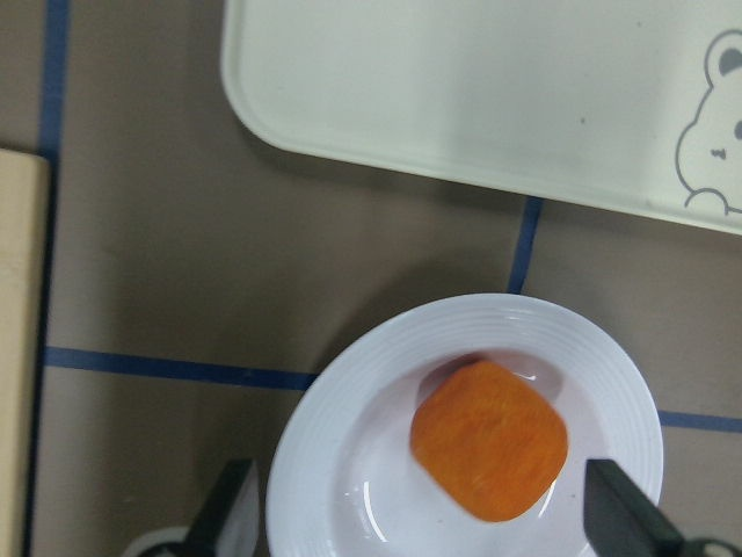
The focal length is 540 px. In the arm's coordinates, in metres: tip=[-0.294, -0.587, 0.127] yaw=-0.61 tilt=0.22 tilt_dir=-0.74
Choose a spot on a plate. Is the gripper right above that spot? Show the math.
Plate: at (351, 493)
Going straight down, the gripper lands at: (354, 370)
Error right in the picture ≈ 0.000 m
Error up in the picture ≈ -0.073 m
Picture right, in the arm's axes = (cos(yaw), sin(yaw)) = (cos(-0.61), sin(-0.61)) = (0.820, -0.573)
Picture up, in the arm's axes = (-sin(yaw), cos(yaw)) = (0.573, 0.820)
Move = error right × picture right + error up × picture up = 0.000 × (0.820, -0.573) + (-0.073) × (0.573, 0.820) = (-0.042, -0.060) m
Target = tip + move = (-0.294, -0.587) + (-0.042, -0.060) = (-0.336, -0.647) m
Length of the move = √((-0.042)² + (-0.060)²) = 0.073 m
Lined up (within 0.02 m)? 0.073 ≥ 0.02, so no
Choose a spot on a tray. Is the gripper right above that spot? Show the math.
Tray: at (601, 103)
Going straight down, the gripper lands at: (354, 370)
Error right in the picture ≈ 0.147 m
Error up in the picture ≈ 0.132 m
Picture right, in the arm's axes = (cos(yaw), sin(yaw)) = (cos(-0.61), sin(-0.61)) = (0.820, -0.573)
Picture up, in the arm's axes = (-sin(yaw), cos(yaw)) = (0.573, 0.820)
Move = error right × picture right + error up × picture up = 0.147 × (0.820, -0.573) + 0.132 × (0.573, 0.820) = (0.196, 0.024) m
Target = tip + move = (-0.294, -0.587) + (0.196, 0.024) = (-0.098, -0.563) m
Length of the move = √(0.196² + 0.024²) = 0.197 m
Lined up (within 0.02 m)? 0.197 ≥ 0.02, so no
